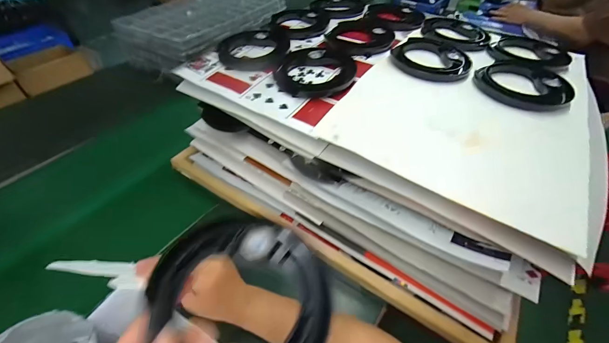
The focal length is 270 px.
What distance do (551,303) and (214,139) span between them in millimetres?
1301

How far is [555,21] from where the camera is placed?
0.921 metres

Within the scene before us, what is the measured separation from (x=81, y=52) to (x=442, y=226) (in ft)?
8.430

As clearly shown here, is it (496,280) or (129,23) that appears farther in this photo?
(129,23)

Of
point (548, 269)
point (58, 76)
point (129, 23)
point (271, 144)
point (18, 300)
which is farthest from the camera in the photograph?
point (58, 76)

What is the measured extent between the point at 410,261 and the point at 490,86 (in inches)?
11.75

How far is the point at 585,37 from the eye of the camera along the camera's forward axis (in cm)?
86.1

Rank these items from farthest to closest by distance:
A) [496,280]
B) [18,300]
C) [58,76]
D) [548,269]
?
[58,76]
[18,300]
[496,280]
[548,269]

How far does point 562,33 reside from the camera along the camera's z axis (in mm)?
916

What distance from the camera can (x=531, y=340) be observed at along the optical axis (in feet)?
2.994

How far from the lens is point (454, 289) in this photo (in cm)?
33.6

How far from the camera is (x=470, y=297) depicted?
12.78 inches

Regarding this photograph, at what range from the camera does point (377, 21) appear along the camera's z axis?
60.1 centimetres

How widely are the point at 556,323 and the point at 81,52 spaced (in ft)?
9.925

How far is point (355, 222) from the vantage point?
0.393 meters

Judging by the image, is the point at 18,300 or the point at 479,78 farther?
the point at 18,300

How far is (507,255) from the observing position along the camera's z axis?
0.295 metres

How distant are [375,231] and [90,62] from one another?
2.555m

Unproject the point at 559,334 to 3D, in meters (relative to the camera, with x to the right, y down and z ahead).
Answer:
(0.903, 0.577, 0.973)

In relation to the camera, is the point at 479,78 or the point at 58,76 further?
the point at 58,76

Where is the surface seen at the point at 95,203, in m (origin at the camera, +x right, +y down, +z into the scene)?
(-0.439, 0.068, 0.577)

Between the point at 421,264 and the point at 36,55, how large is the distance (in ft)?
7.914

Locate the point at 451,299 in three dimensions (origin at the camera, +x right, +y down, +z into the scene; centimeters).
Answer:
(18.6, 16.3, 34.8)
